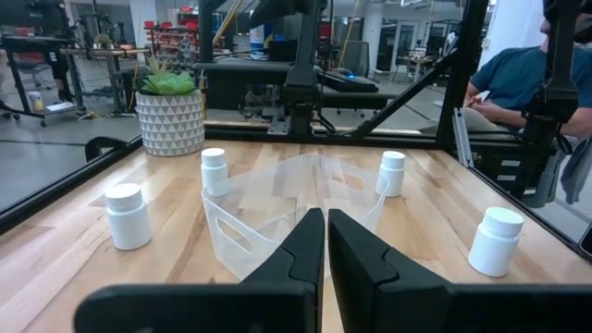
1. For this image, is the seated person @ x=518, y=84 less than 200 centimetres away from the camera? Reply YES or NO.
YES
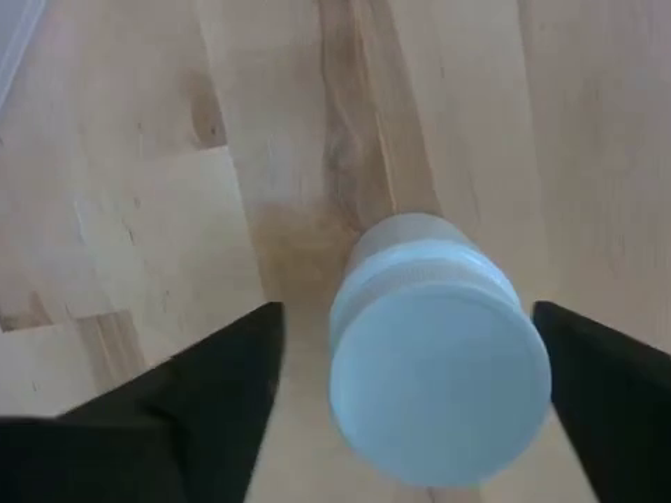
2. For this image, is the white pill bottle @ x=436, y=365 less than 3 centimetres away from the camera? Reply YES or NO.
NO
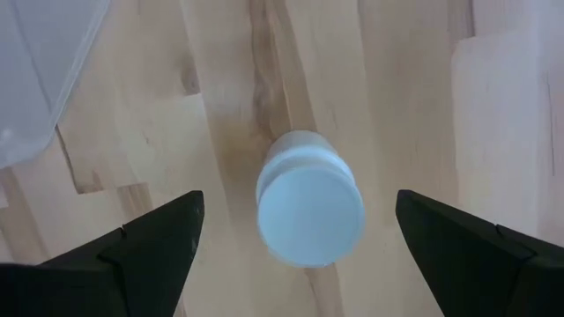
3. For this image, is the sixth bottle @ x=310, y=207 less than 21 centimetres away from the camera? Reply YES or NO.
YES
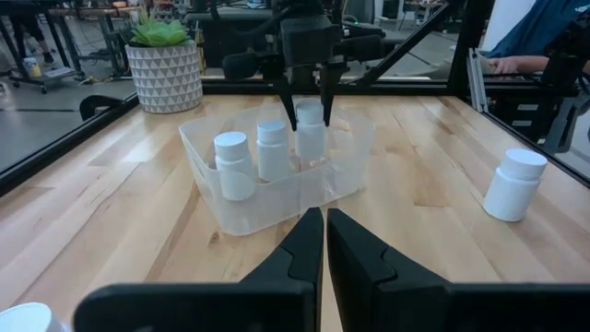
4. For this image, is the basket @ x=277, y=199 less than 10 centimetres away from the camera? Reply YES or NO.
NO
